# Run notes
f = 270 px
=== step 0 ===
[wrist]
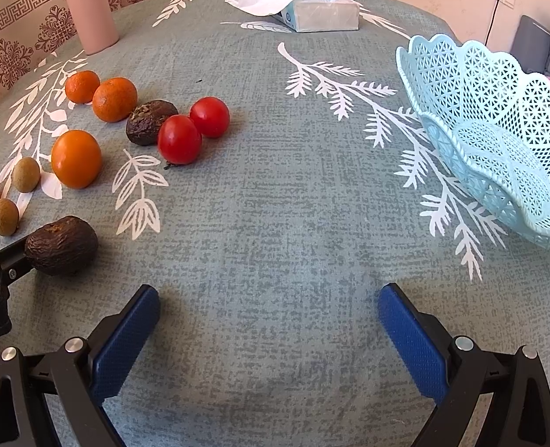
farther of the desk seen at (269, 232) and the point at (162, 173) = point at (162, 173)
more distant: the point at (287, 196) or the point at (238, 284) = point at (287, 196)
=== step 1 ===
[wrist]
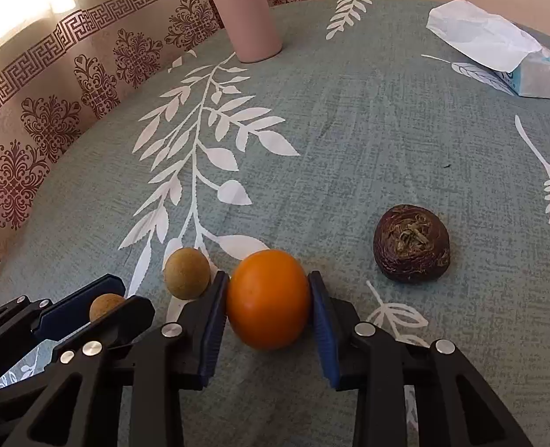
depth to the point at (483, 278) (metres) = 0.105
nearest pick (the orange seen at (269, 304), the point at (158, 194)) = orange seen at (269, 304)
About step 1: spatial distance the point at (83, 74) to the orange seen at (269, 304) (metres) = 0.422
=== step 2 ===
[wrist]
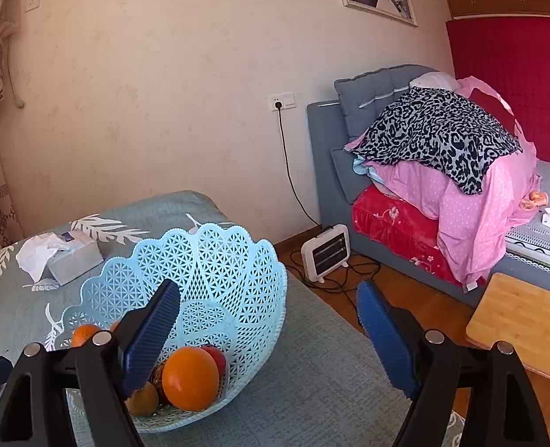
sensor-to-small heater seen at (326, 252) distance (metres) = 1.424
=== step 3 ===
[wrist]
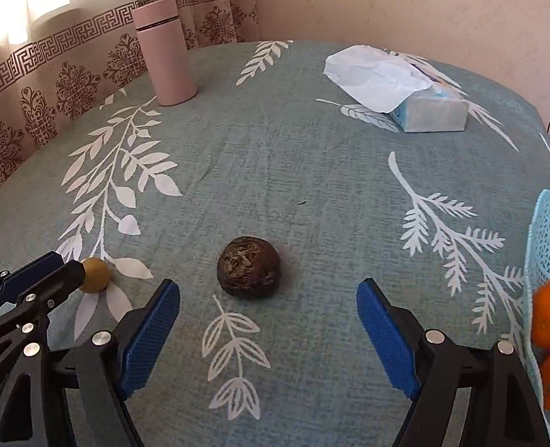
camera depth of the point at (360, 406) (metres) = 0.113
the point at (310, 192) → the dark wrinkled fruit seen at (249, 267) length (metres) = 0.090
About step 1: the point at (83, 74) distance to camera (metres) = 0.284
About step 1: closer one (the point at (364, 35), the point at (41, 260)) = point at (41, 260)
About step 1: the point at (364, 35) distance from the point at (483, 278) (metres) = 0.319
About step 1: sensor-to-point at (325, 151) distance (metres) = 0.182
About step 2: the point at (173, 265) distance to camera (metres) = 0.287
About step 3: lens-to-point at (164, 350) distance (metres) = 0.141
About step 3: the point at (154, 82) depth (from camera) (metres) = 0.333
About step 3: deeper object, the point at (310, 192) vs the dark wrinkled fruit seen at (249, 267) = point at (310, 192)
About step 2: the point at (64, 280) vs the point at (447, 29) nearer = point at (64, 280)
